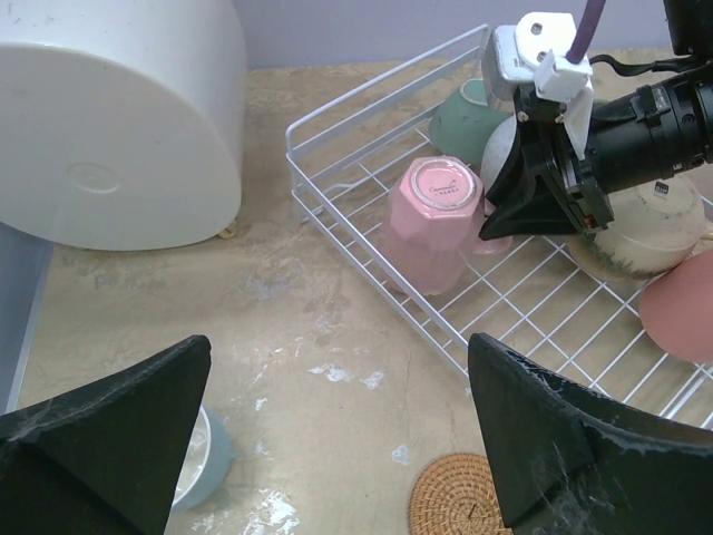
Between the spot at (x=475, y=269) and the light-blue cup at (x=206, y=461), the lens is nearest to the light-blue cup at (x=206, y=461).
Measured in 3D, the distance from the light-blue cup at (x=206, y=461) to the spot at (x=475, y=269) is 31.3 cm.
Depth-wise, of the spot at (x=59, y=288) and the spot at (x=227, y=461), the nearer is the spot at (x=227, y=461).
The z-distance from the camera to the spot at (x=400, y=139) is 55.0 cm.
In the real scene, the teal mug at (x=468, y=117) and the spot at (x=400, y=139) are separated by 12.4 cm, point to point.
